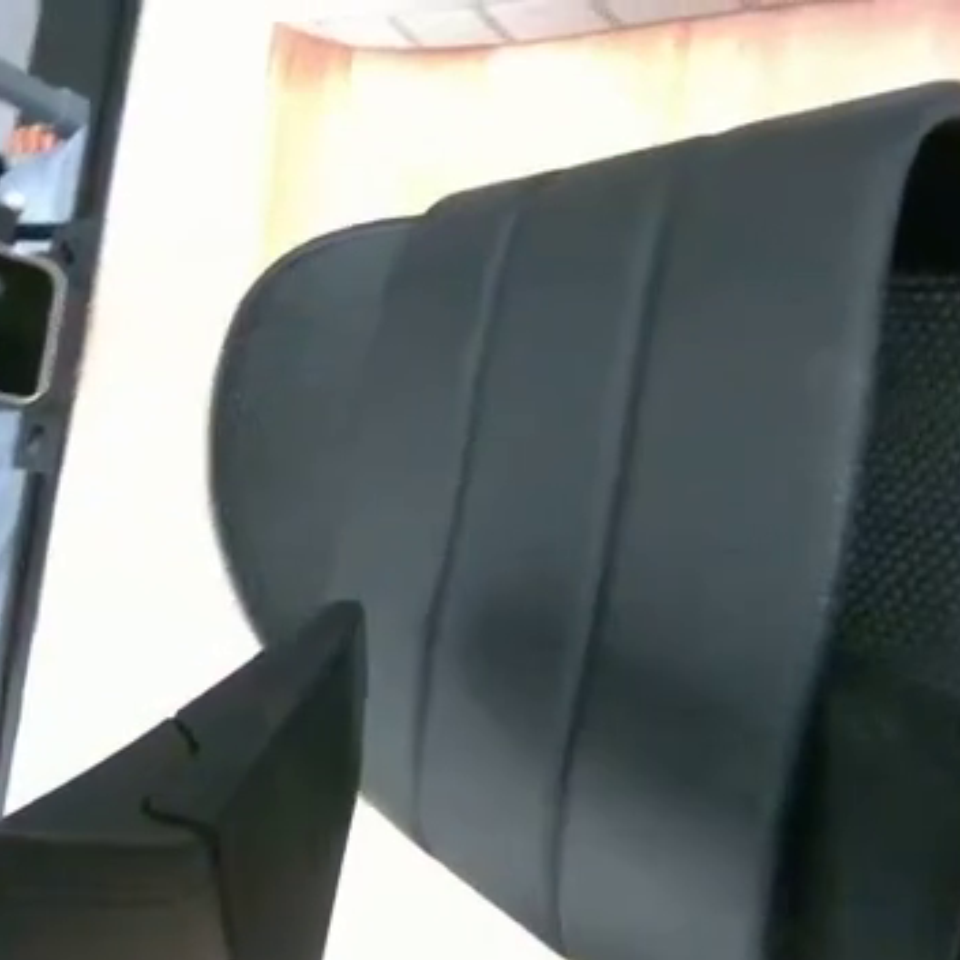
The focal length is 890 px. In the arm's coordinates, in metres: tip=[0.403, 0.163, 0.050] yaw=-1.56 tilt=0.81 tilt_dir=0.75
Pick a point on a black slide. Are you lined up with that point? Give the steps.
Black slide: at (819, 505)
Where the gripper would land if it went straight down: (564, 638)
Error right in the picture ≈ 0.034 m
Error up in the picture ≈ 0.011 m
Picture right, in the arm's axes = (cos(yaw), sin(yaw)) = (cos(-1.56), sin(-1.56)) = (0.011, -1.000)
Picture up, in the arm's axes = (-sin(yaw), cos(yaw)) = (1.000, 0.011)
Move = error right × picture right + error up × picture up = 0.034 × (0.011, -1.000) + 0.011 × (1.000, 0.011) = (0.011, -0.034) m
New position = tip + move = (0.403, 0.163) + (0.011, -0.034) = (0.414, 0.129) m
Distance to move = √(0.011² + (-0.034)²) = 0.036 m
Lined up (within 0.02 m)? 0.036 ≥ 0.02, so no
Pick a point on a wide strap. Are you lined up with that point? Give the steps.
Wide strap: at (620, 372)
Where the gripper would land if it went straight down: (564, 638)
Error right in the picture ≈ 0.013 m
Error up in the picture ≈ 0.029 m
Picture right, in the arm's axes = (cos(yaw), sin(yaw)) = (cos(-1.56), sin(-1.56)) = (0.011, -1.000)
Picture up, in the arm's axes = (-sin(yaw), cos(yaw)) = (1.000, 0.011)
Move = error right × picture right + error up × picture up = 0.013 × (0.011, -1.000) + 0.029 × (1.000, 0.011) = (0.029, -0.013) m
New position = tip + move = (0.403, 0.163) + (0.029, -0.013) = (0.432, 0.150) m
Distance to move = √(0.029² + (-0.013)²) = 0.032 m
Lined up (within 0.02 m)? 0.032 ≥ 0.02, so no
